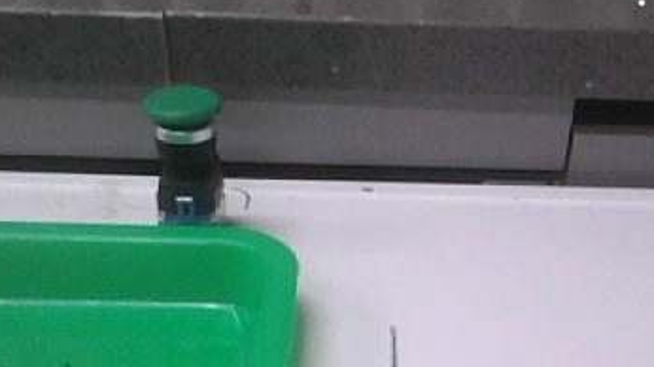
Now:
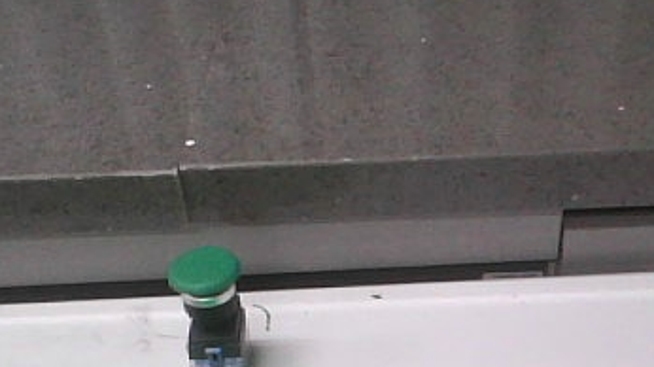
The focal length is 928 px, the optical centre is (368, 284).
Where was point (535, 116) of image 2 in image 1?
[550, 4]
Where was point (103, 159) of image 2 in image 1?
[82, 4]
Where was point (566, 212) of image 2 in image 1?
[578, 105]
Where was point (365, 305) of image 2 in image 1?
[354, 196]
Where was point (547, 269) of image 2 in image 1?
[552, 179]
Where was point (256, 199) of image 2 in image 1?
[245, 60]
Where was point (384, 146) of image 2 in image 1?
[388, 14]
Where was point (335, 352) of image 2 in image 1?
[318, 231]
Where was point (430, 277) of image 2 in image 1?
[425, 178]
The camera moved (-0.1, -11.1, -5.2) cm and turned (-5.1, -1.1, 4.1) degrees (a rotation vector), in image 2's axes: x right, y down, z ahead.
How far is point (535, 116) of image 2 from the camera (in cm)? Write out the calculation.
Match in image 1: (550, 4)
Lens distortion: small
Corrected for the turn = (550, 4) rotated by (5.1, 1.1, -4.1) degrees = (551, -104)
Parallax in y = -104 - 116 = -220 px
Pixels from centre = -104 - 284 = -388 px
Depth = (focal length * move down - pixels from centre * move ahead) / parallax = (928 * (-11.1) - (-388) * (-5.2)) / (-220) = (-10300.8 - 2017.6) / (-220) = -12318.4 / (-220) = 56.0 cm
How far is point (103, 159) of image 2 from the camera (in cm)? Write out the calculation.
Match in image 1: (82, 4)
Lens distortion: small
Corrected for the turn = (82, 4) rotated by (5.1, 1.1, -4.1) degrees = (70, -65)
Parallax in y = -65 - 159 = -224 px
Pixels from centre = -65 - 284 = -349 px
Depth = (focal length * move down - pixels from centre * move ahead) / parallax = (928 * (-11.1) - (-349) * (-5.2)) / (-224) = (-10300.8 - 1814.8) / (-224) = -12115.6 / (-224) = 54.1 cm
